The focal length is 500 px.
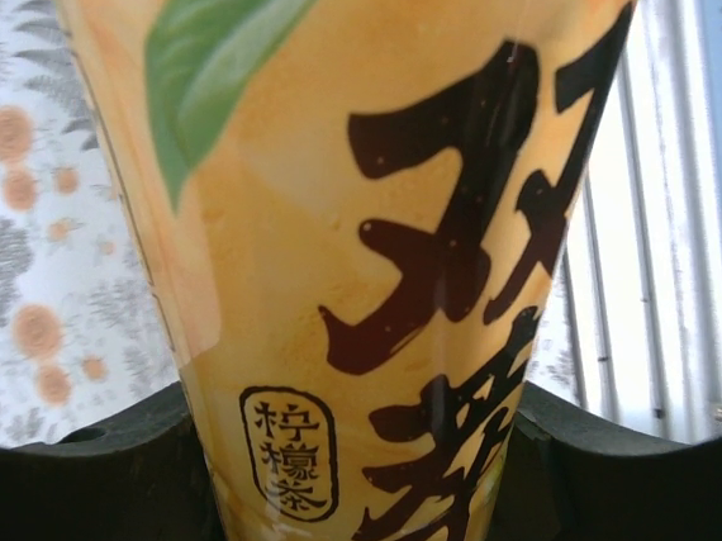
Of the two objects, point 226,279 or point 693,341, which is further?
point 693,341

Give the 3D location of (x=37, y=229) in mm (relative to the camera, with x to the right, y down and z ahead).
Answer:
(-240, -30, 362)

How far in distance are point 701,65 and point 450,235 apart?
1.075ft

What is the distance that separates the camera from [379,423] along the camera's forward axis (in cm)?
6.5

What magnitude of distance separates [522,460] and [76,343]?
0.372 m

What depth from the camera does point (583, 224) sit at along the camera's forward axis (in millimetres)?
309

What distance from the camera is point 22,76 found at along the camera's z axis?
356 mm

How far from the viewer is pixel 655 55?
297 mm

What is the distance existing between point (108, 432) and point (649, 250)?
1.043ft

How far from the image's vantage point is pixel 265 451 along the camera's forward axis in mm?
68

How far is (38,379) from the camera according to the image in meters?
0.371

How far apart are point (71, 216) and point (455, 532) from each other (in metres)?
0.366

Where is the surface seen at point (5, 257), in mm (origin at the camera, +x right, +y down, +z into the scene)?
(-268, -10, 368)

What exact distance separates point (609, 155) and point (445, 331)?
0.962 feet

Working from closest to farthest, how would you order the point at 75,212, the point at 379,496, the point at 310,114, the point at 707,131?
the point at 310,114 → the point at 379,496 → the point at 707,131 → the point at 75,212

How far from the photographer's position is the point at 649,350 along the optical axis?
309mm

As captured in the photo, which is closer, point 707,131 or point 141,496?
point 141,496

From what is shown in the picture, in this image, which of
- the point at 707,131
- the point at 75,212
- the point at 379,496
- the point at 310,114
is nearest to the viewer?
the point at 310,114

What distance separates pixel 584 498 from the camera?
0.063m

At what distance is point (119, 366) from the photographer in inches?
14.18

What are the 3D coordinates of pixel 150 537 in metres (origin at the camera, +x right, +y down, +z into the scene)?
(-0.030, 0.038, 0.068)

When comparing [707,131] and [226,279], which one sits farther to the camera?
[707,131]

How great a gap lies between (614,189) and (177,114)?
0.312 metres
